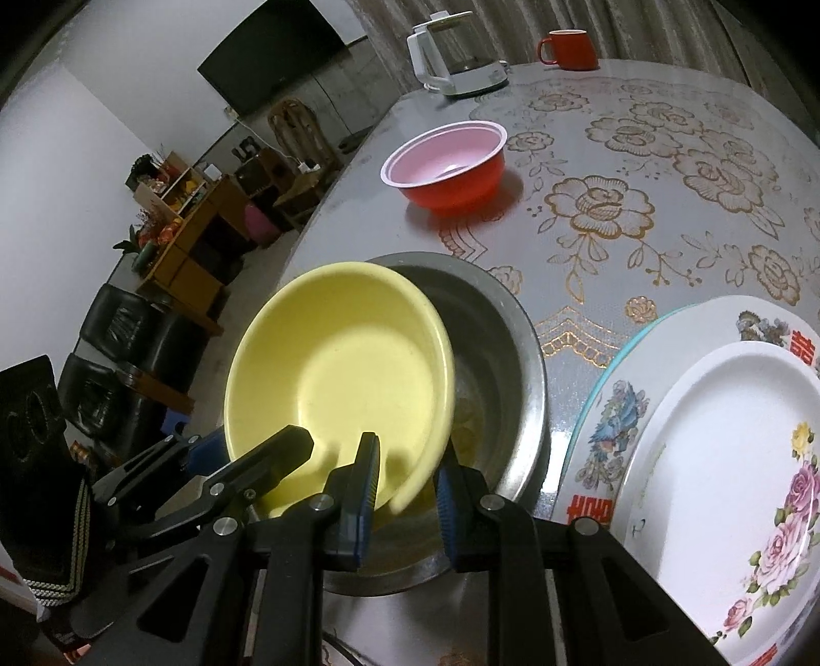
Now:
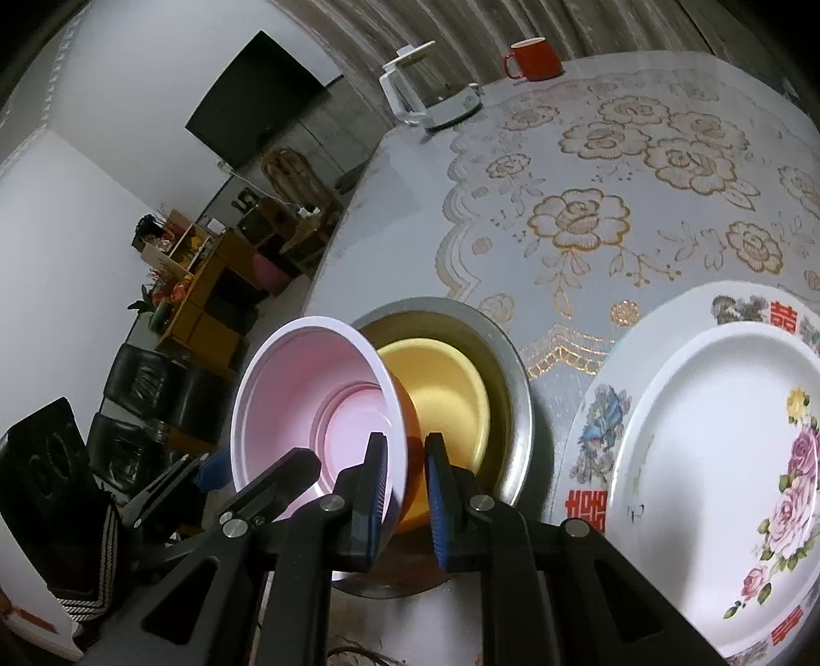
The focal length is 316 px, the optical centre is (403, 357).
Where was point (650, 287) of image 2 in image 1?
[669, 288]
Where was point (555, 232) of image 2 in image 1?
[573, 214]
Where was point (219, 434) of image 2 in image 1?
[190, 383]
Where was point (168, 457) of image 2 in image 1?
[137, 402]
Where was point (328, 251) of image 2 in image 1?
[323, 203]
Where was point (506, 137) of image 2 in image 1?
[530, 115]
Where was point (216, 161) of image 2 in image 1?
[223, 107]
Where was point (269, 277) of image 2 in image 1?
[260, 228]
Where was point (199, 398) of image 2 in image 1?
[174, 344]
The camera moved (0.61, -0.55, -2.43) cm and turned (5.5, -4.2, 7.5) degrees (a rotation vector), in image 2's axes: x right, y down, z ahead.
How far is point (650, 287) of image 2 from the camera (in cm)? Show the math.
Match in image 1: (669, 288)
Lens distortion: too large to triangulate
Estimated depth ≈ 15.7 cm
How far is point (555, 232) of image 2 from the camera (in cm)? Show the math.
Match in image 1: (573, 214)
Lens distortion: too large to triangulate
Estimated depth ≈ 22.4 cm
